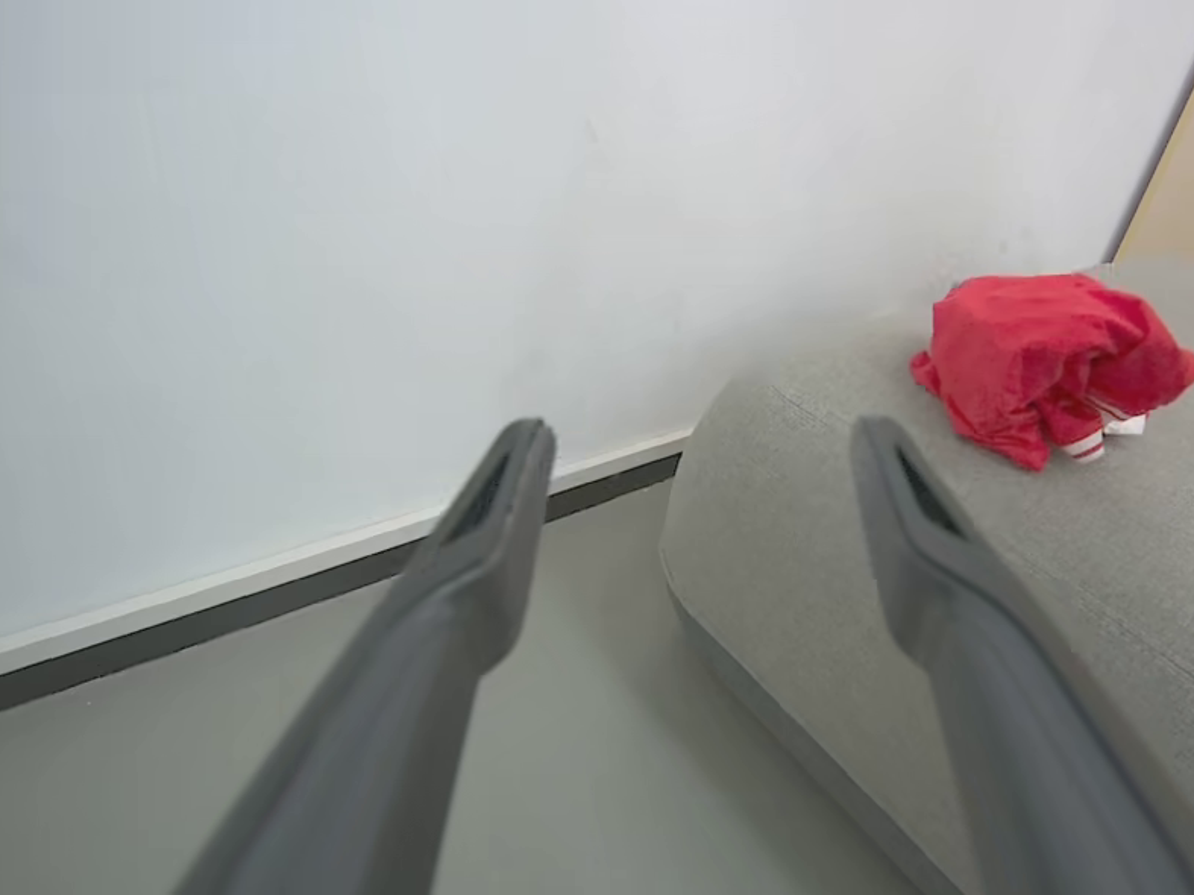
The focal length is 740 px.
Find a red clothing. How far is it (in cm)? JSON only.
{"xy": [1056, 354], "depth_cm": 46.8}
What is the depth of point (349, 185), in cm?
55.0
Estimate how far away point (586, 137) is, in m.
0.663
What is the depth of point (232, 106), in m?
0.477
